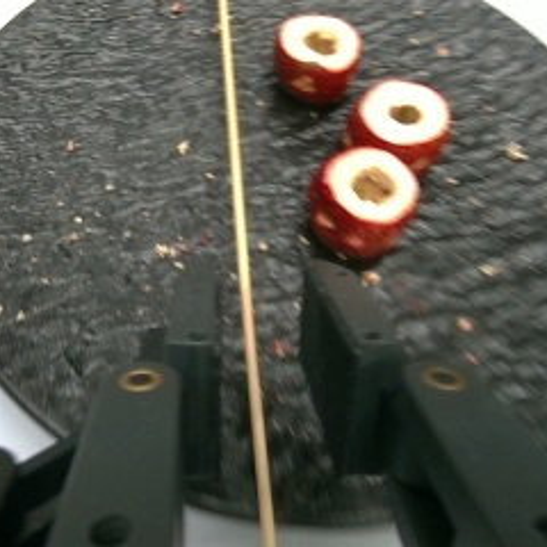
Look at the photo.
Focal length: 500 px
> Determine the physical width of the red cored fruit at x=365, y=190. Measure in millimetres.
It measures about 28 mm.
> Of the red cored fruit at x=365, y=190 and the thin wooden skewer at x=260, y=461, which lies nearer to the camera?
The thin wooden skewer is closer to the camera.
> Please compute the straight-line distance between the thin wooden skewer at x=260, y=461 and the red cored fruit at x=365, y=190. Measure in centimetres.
Straight line: 7.9 cm.
